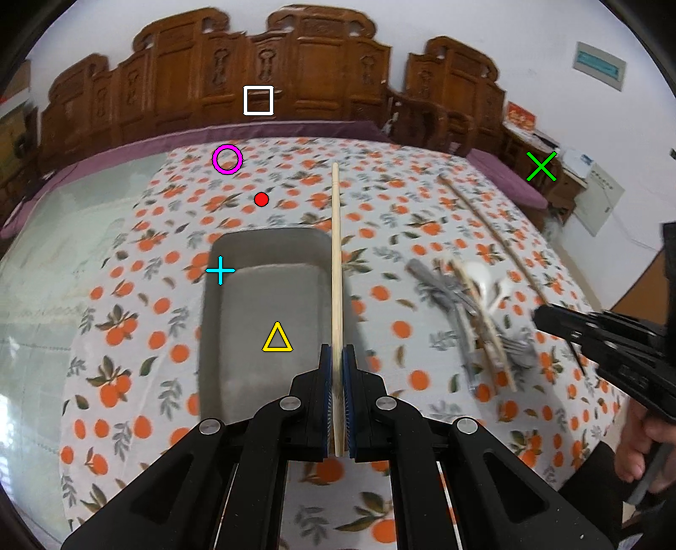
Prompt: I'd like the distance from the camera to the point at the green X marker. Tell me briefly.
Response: Roughly 95.5 cm from the viewpoint.

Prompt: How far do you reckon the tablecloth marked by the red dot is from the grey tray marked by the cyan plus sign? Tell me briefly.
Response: Around 17.3 cm, point to point.

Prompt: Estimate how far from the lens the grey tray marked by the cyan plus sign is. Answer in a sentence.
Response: Its depth is about 25.0 cm.

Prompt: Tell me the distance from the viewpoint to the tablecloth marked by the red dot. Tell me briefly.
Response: Roughly 37.5 cm from the viewpoint.

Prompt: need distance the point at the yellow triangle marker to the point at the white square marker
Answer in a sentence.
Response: I'd say 118.6 cm.

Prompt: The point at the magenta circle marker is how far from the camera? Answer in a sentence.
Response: I'd estimate 46.2 cm.

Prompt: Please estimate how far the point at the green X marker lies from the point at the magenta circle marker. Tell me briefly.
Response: About 146.6 cm, straight-line.

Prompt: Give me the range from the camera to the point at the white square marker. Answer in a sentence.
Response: The point at the white square marker sits about 93.3 cm away.

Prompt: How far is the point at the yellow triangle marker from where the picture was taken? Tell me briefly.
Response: About 23.6 cm from the camera.

